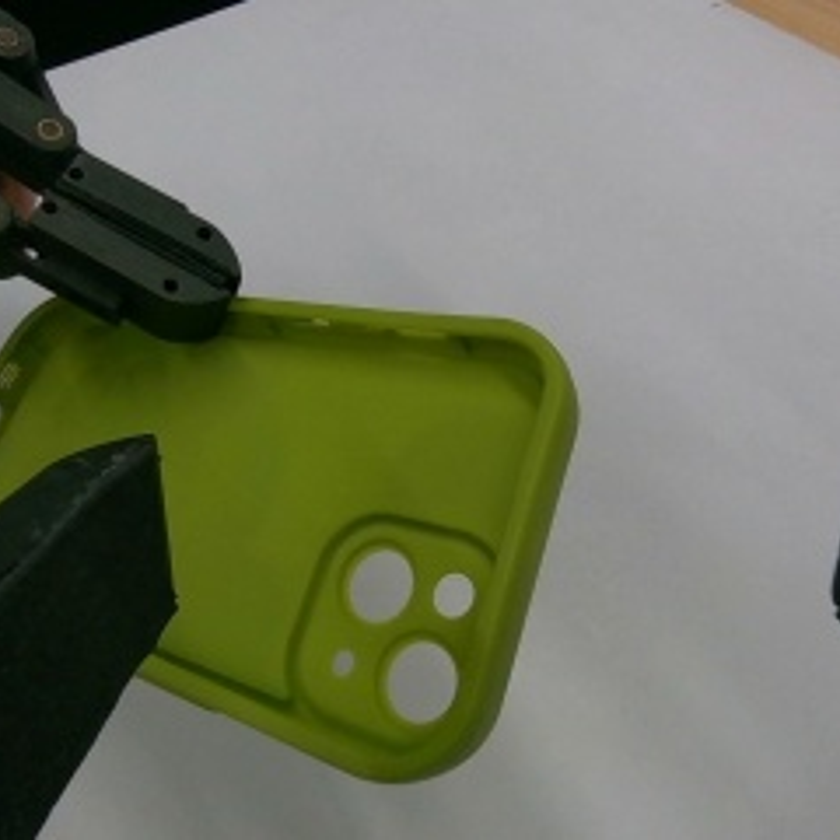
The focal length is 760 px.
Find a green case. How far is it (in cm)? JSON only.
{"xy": [369, 428], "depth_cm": 14.2}
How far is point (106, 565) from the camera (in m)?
0.08
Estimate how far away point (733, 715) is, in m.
0.21
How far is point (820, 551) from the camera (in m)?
0.23
